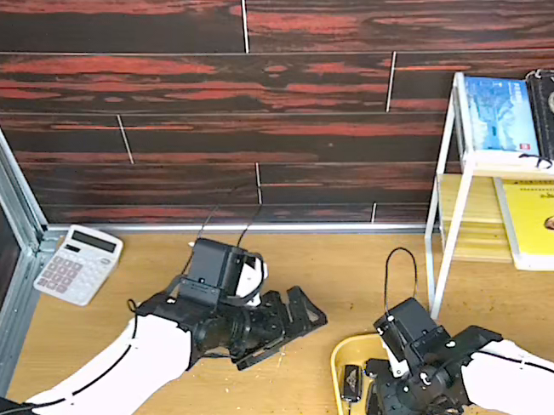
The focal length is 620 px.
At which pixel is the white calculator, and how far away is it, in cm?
(83, 264), 115.1 cm
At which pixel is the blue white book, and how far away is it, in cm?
(499, 120), 89.1 cm
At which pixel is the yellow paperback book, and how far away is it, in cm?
(551, 224), 97.2 cm
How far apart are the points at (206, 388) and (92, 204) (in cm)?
46.4
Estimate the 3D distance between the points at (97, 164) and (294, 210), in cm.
38.2
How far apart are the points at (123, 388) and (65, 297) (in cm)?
64.0
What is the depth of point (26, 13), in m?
0.913
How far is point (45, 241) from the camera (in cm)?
125.5
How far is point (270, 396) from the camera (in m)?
1.007
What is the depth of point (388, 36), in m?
0.937
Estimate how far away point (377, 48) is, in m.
0.952
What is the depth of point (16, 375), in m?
1.035
